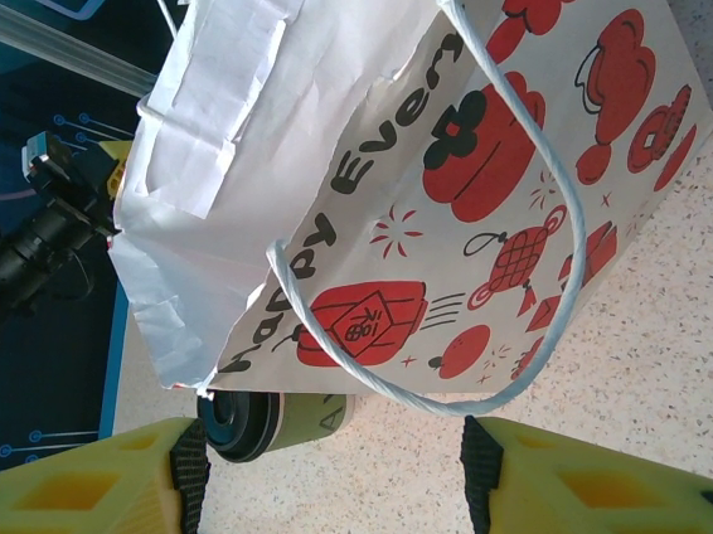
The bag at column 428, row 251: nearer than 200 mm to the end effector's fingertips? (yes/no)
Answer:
yes
